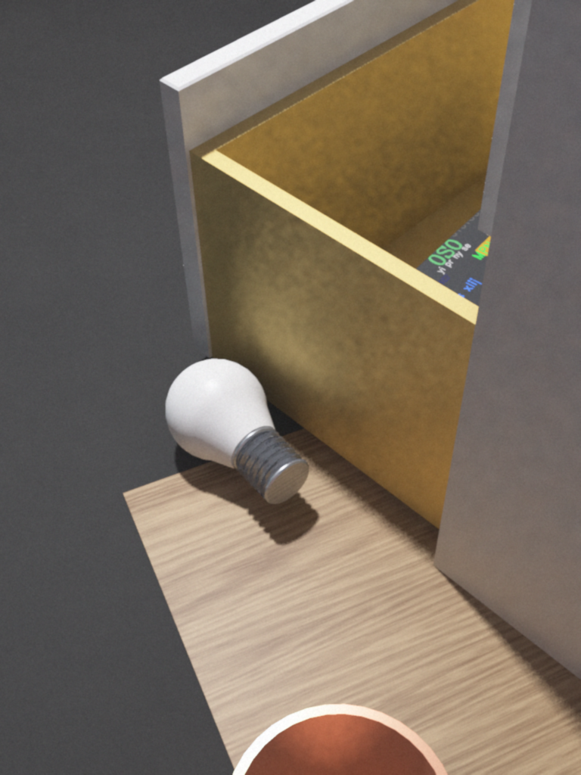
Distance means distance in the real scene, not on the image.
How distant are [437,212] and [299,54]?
0.18m

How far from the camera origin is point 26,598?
1.392 feet

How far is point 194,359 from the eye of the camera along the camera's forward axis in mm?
519

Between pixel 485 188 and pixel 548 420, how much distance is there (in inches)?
3.13

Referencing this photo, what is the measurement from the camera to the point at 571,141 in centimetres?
25.1

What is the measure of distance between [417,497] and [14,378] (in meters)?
0.23

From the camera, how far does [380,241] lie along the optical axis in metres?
0.55

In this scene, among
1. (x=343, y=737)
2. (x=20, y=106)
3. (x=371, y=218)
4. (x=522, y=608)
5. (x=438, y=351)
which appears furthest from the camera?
(x=20, y=106)

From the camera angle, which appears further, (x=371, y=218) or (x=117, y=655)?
(x=371, y=218)

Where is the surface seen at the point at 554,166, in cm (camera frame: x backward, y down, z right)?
(-25.9, -5.9, 7.1)

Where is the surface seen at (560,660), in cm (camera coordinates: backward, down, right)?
(-39.7, 11.2, 11.1)

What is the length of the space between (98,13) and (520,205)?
1.982 ft

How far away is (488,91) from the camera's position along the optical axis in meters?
0.55

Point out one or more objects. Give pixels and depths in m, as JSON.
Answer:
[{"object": "bulb", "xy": [233, 427], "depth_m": 0.436}]

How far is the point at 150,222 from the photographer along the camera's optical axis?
599 millimetres

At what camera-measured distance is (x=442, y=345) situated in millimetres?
359

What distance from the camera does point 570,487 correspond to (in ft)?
1.08

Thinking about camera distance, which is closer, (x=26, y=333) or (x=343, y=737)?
(x=343, y=737)
